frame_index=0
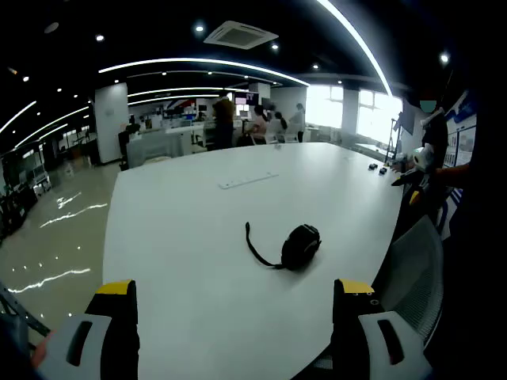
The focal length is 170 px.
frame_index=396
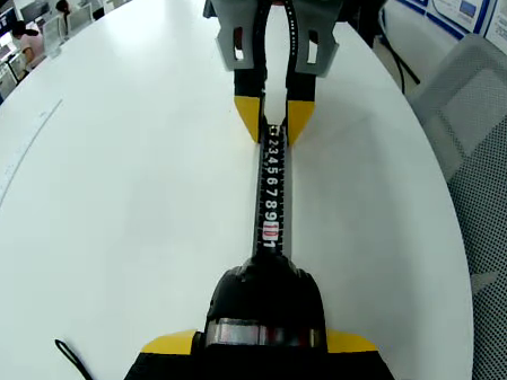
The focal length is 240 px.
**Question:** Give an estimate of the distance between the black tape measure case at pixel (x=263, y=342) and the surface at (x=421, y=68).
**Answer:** They're about 7.4 ft apart.

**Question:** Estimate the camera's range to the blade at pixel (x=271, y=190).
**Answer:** Estimated at 0.6 ft.

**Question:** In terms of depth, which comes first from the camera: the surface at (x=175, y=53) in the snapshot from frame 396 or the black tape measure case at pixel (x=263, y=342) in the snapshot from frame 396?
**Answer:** The black tape measure case at pixel (x=263, y=342) in the snapshot from frame 396 is in front.

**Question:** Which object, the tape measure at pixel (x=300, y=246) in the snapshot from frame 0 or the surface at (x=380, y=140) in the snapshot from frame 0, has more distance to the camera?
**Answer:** the surface at (x=380, y=140) in the snapshot from frame 0

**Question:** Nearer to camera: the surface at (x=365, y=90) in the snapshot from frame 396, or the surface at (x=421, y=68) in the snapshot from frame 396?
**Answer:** I'd say the surface at (x=365, y=90) in the snapshot from frame 396.

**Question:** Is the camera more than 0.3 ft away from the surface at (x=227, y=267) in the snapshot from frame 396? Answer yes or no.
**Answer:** Yes

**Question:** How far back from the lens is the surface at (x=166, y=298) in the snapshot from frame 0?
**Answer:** 0.8 ft.

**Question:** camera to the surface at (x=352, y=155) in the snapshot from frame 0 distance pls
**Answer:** That's 4.8 ft.

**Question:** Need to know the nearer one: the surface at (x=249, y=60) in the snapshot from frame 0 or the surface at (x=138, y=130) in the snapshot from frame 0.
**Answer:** That would be the surface at (x=138, y=130) in the snapshot from frame 0.

